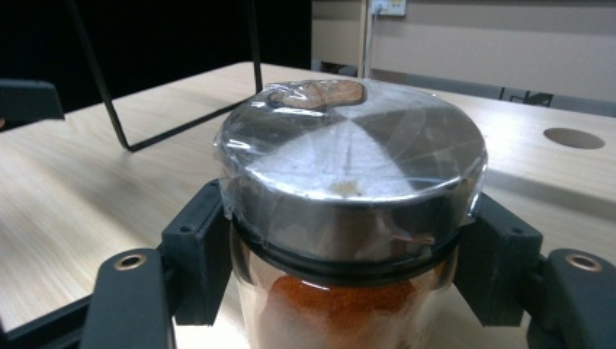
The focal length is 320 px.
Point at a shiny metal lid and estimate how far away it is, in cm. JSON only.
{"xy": [353, 156], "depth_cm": 6.8}
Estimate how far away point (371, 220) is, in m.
0.060
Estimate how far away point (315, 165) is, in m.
0.065
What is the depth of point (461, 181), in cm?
6.3
